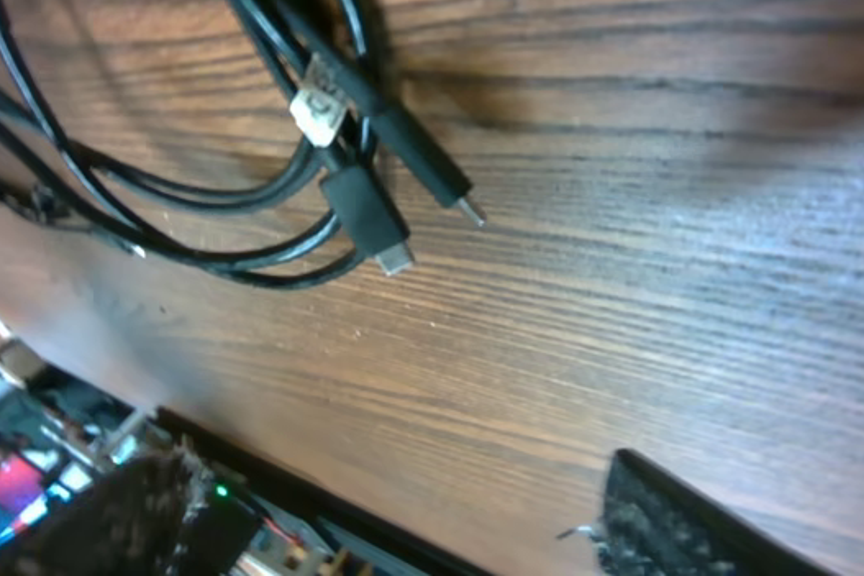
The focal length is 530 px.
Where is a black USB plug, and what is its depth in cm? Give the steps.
Location: (354, 192)
Opposite edges: (341, 170), (401, 269)
Span in pixels = sqrt((401 - 341)**2 + (269 - 170)**2) = 116 px
Actual span ~ 2.7 cm
Distance = focal length * actual span / span in pixels = 530 * 2.7 / 116 = 12.3 cm
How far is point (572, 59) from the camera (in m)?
0.09
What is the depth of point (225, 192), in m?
0.18
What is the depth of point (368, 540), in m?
0.41
